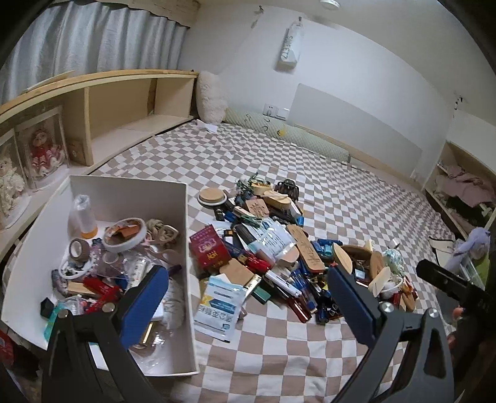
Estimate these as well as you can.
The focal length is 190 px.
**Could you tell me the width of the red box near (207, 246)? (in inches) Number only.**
2.3

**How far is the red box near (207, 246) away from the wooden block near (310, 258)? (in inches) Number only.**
8.5

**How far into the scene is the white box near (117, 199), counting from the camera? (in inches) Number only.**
12.5

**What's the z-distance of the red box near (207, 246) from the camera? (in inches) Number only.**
13.8

